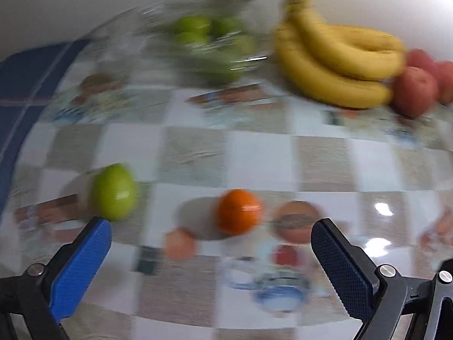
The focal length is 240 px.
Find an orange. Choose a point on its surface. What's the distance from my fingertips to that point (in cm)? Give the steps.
Where the fingertips would meet: at (208, 210), depth ≈ 13.1 cm
Orange: at (239, 212), depth ≈ 17.1 cm
Ahead = object depth - fingertip depth = 17.1 - 13.1 = 4.0 cm
Right of the fingertips ≈ 2.2 cm
Down from the fingertips ≈ 1.2 cm
Distance = sqrt(ahead^2 + right^2 + down^2) = sqrt(4.0^2 + 2.2^2 + 1.2^2) = 4.7 cm
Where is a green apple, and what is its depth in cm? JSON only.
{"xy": [114, 189], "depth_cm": 17.9}
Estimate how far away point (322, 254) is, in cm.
9.2
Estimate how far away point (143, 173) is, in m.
0.220
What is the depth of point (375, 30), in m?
0.247
